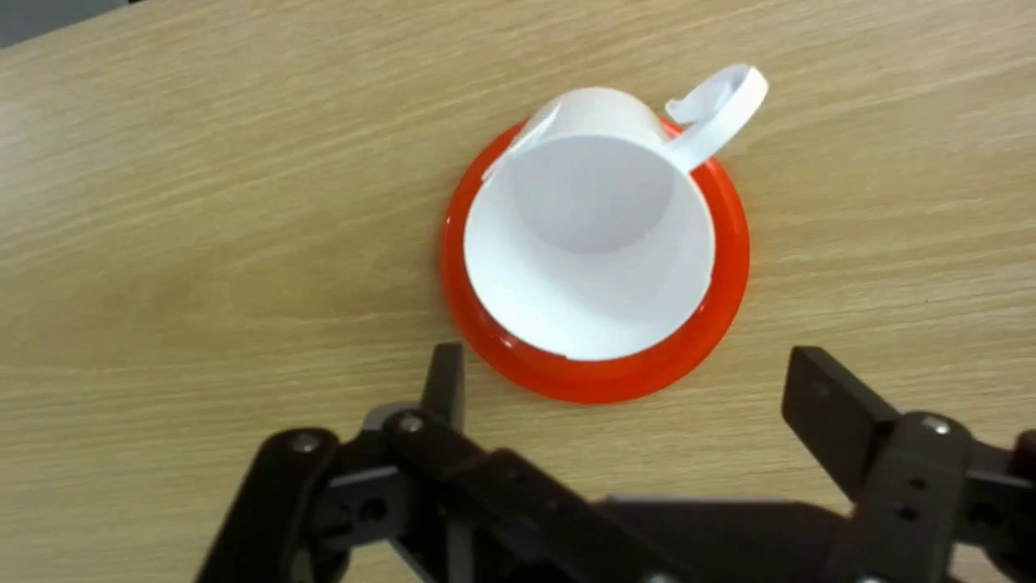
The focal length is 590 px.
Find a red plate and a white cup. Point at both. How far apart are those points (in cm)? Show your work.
Red plate: pixel (620, 379), depth ≈ 28.3 cm
White cup: pixel (588, 227), depth ≈ 18.9 cm
Offset across the image ≈ 6.7 cm
Depth offset = 28.3 − 18.9 = 9.4 cm
Straight-line distance = √(offset across the image² + depth offset²) = √(6.7² + 9.4²) = 11.5 cm
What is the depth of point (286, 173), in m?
0.286
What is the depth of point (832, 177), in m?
0.254
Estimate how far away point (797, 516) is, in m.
0.093
